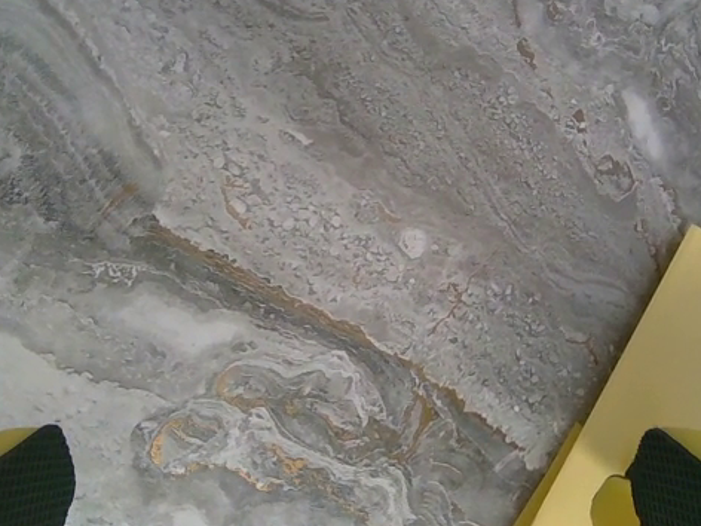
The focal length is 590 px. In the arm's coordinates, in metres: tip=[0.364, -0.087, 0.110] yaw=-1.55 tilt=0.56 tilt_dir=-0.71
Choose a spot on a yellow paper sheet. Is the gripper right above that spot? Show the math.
Yellow paper sheet: pixel (694, 367)
Going straight down, the gripper lands at: (233, 343)
Gap right in the image ≈ 0.198 m
Gap up in the image ≈ -0.026 m
Image right, in the arm's axes = (cos(yaw), sin(yaw)) = (cos(-1.55), sin(-1.55)) = (0.021, -1.000)
Image up, in the arm's axes = (-sin(yaw), cos(yaw)) = (1.000, 0.021)
Move = gap right × image right + gap up × image up = 0.198 × (0.021, -1.000) + (-0.026) × (1.000, 0.021) = (-0.022, -0.199) m
Goal = tip + move = (0.364, -0.087) + (-0.022, -0.199) = (0.342, -0.286) m
Length of the move = √((-0.022)² + (-0.199)²) = 0.200 m
Lined up (within 0.02 m)? 0.200 ≥ 0.02, so no
